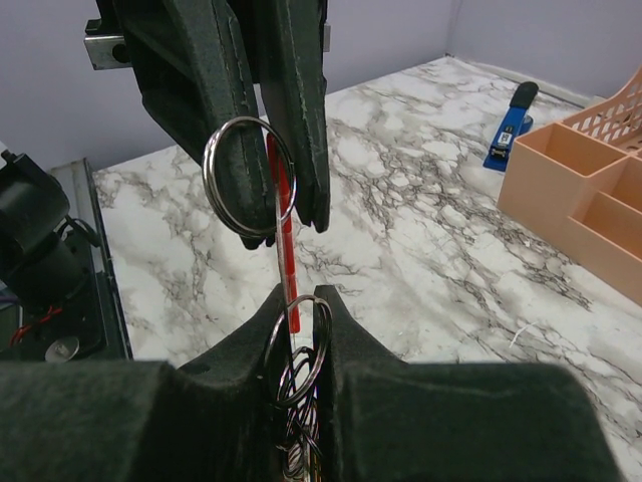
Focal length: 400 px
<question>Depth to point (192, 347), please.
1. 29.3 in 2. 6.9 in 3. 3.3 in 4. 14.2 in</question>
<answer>4.</answer>
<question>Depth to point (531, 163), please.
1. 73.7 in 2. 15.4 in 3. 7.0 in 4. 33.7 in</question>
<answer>2.</answer>
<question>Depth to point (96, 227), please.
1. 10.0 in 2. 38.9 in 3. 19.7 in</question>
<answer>3.</answer>
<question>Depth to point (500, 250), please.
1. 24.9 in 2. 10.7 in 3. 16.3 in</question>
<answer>3.</answer>
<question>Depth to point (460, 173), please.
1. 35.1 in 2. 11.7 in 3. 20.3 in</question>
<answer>3.</answer>
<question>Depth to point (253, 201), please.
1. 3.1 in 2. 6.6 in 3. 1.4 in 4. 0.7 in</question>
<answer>1.</answer>
